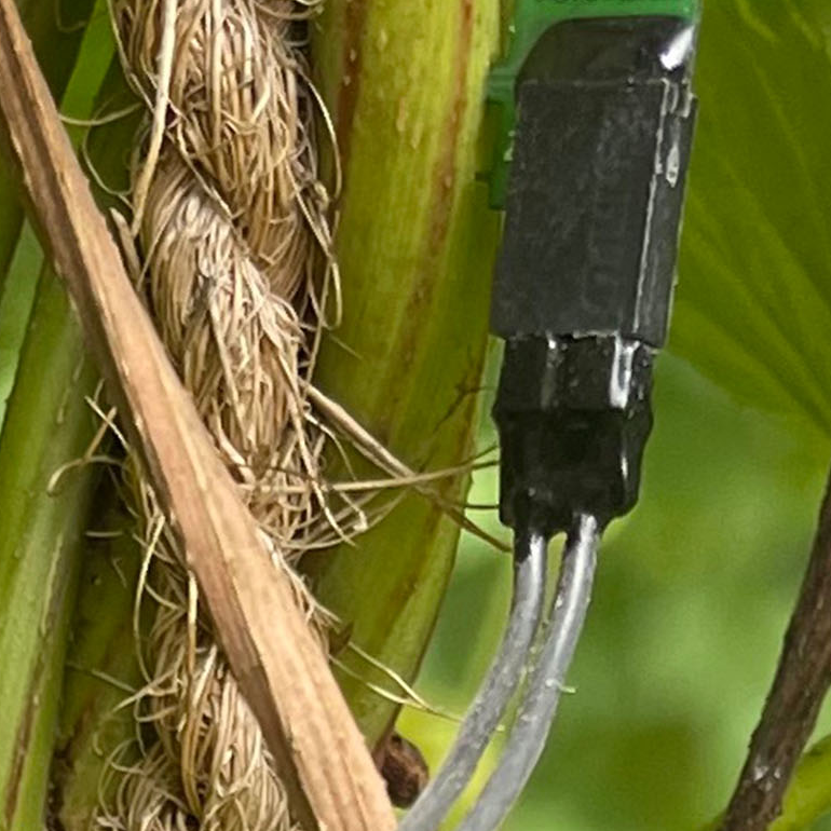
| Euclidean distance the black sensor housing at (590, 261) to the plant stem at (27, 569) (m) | 0.03 |
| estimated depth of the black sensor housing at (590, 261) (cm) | 13 |
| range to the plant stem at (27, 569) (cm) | 14 |
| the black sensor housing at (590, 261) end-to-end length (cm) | 2 |
